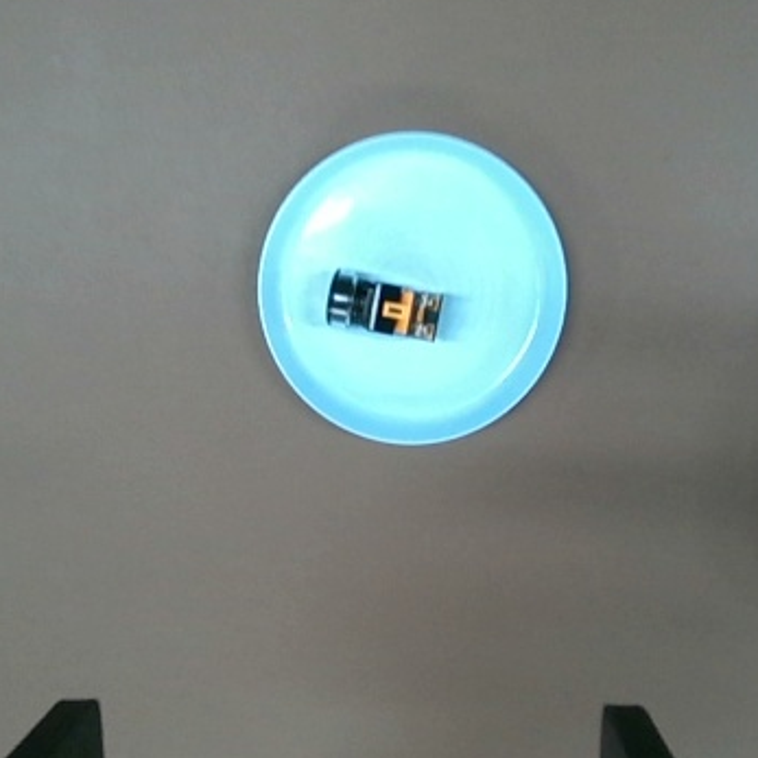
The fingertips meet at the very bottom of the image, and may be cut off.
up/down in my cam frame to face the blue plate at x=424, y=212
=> up
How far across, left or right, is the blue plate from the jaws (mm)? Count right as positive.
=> 22
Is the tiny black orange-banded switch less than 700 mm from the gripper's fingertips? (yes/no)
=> Yes.
